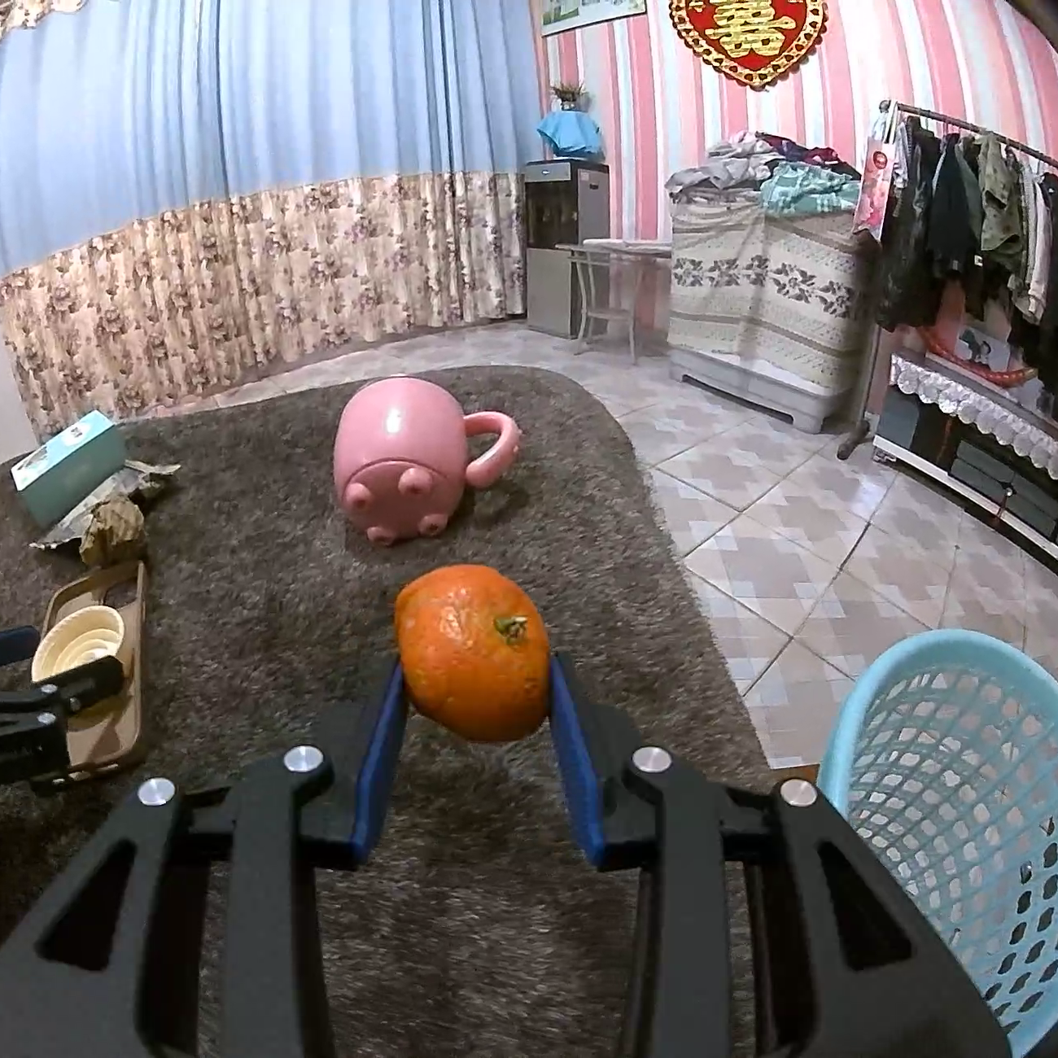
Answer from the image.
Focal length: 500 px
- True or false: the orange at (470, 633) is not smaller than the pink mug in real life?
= false
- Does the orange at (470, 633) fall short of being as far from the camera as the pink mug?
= yes
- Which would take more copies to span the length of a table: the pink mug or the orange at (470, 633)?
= the orange
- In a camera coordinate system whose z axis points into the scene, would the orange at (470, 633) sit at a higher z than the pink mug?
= no
